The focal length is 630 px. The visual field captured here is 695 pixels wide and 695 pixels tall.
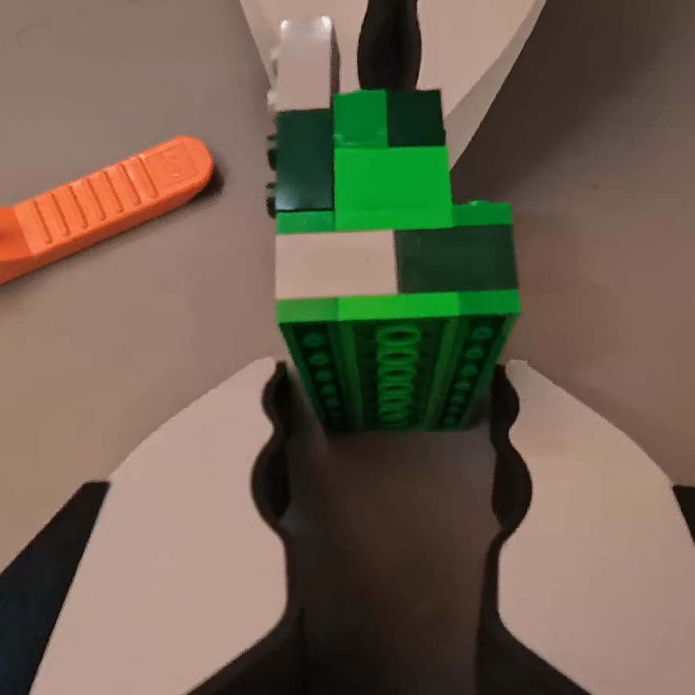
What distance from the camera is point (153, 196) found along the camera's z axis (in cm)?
16.2

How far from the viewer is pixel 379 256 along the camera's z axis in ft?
0.280

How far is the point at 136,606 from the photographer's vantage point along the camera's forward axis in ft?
0.239

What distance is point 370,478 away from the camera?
0.138 metres

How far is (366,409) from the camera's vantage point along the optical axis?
0.123 meters

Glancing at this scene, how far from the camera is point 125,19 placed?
190mm

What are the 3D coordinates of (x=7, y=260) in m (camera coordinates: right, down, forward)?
(-0.078, -0.019, 0.155)

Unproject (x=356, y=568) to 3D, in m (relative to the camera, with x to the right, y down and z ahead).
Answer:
(0.002, 0.048, 0.131)

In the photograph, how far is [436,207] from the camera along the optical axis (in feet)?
0.288

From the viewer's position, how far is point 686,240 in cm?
15.6

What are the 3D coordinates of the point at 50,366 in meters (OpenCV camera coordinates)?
(-0.069, 0.006, 0.153)

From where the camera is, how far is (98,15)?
191 mm
